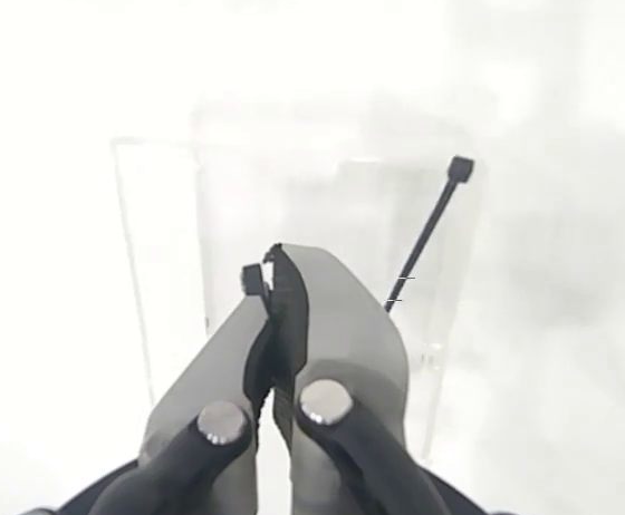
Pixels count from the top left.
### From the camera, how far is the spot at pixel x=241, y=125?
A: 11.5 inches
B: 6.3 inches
B

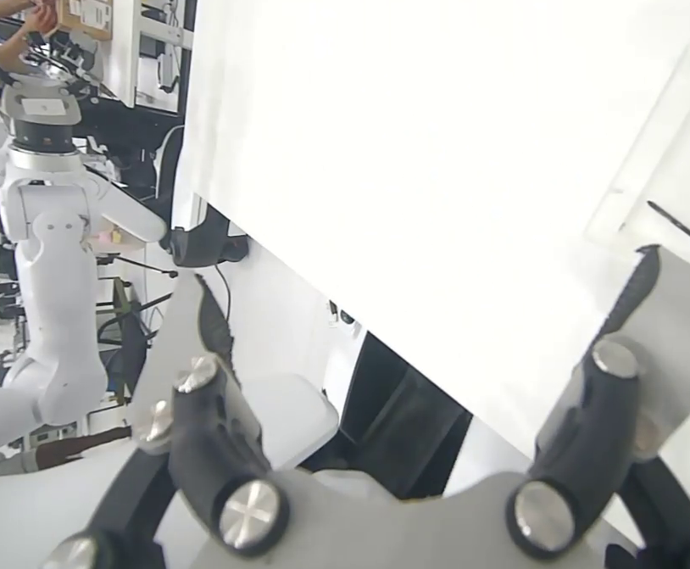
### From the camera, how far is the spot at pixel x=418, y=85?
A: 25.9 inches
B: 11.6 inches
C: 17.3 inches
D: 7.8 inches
B

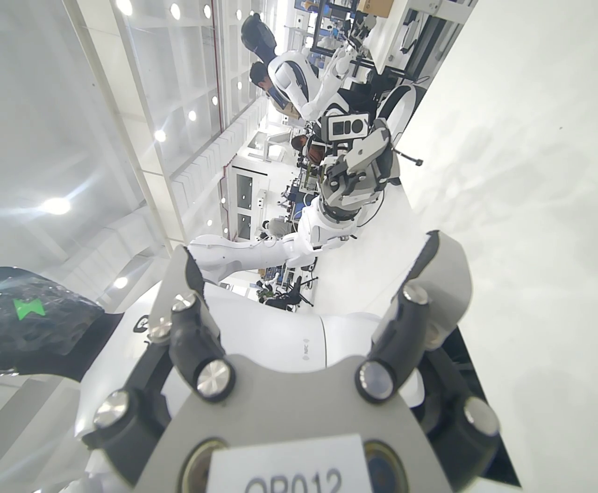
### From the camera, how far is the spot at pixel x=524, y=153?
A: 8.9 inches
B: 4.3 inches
A

